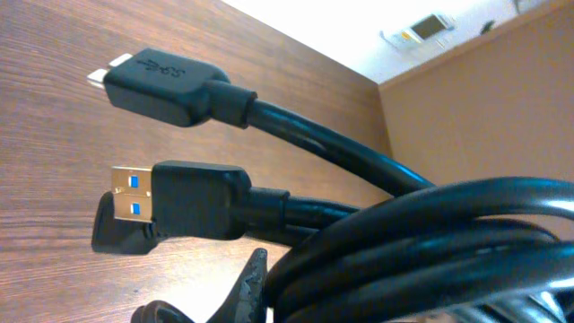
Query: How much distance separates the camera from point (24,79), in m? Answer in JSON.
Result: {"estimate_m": 0.305}
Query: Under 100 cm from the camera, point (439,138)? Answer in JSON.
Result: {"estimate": true}
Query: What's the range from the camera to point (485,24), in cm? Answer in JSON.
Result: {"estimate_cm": 70.3}
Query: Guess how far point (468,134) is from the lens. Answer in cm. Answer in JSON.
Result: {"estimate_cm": 74.9}
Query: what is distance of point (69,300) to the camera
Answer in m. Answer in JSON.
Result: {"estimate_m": 0.285}
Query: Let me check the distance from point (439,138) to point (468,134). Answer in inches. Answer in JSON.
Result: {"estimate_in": 2.8}
